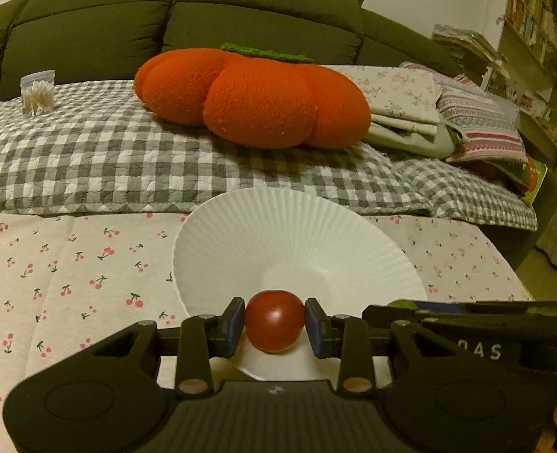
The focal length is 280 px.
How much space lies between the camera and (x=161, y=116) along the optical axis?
0.996ft

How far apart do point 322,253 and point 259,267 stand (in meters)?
0.07

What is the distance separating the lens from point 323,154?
37.3 cm

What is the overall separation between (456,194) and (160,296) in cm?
49.1

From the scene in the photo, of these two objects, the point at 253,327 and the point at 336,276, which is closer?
the point at 253,327

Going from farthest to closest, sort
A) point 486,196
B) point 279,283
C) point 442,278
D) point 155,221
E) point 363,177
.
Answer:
1. point 486,196
2. point 363,177
3. point 442,278
4. point 155,221
5. point 279,283

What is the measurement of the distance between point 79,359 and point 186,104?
0.28 meters

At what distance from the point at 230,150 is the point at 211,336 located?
25.4 cm

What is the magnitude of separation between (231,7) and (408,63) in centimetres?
53.5

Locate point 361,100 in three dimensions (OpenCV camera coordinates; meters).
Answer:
(0.115, -0.174, 0.344)

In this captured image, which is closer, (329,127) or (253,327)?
(253,327)

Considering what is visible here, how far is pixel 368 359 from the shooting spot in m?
0.07

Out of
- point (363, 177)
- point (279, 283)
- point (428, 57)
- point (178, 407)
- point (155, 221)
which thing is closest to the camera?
point (178, 407)

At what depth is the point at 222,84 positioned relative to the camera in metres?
0.26

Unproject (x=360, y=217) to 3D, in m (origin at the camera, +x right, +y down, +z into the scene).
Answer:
(0.086, -0.010, 0.283)

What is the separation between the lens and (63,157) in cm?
23.6

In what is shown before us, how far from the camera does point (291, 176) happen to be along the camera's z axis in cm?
32.8

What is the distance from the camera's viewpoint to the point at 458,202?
16.51 inches

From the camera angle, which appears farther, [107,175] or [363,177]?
[363,177]

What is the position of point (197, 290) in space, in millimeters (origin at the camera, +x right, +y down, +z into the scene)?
(-52, 41, 169)

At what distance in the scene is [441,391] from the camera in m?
0.05

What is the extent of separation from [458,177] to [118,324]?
60.9 cm

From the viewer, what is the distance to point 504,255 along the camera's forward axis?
0.60m
